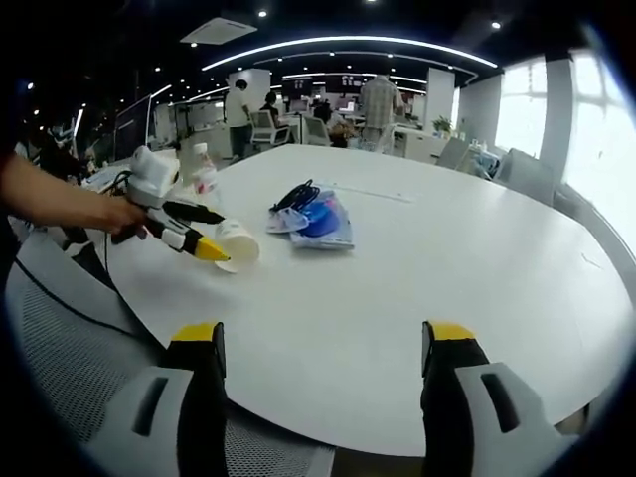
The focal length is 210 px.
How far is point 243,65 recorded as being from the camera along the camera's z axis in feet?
13.293

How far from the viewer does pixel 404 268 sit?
328mm

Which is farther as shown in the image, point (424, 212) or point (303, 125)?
point (303, 125)

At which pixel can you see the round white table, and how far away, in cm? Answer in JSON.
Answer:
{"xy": [447, 258], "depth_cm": 34.7}

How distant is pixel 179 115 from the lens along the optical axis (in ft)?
13.668

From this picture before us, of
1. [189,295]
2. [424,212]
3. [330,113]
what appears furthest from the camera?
[330,113]

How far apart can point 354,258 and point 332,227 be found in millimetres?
88

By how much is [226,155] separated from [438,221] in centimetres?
460.0

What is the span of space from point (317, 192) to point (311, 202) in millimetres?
26

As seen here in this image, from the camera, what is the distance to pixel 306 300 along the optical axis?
0.907 feet

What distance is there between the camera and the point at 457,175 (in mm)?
852

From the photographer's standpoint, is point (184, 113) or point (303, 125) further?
point (184, 113)

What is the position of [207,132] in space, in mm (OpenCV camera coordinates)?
(-2769, -2456, 4090)

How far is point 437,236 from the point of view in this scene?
410 millimetres

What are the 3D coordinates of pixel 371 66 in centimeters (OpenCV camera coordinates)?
(132.5, -454.6, 420.7)

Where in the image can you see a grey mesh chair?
(70, 338)

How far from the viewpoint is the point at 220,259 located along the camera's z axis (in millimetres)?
253

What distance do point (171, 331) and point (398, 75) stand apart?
249.27 inches

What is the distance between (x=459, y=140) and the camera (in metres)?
1.188
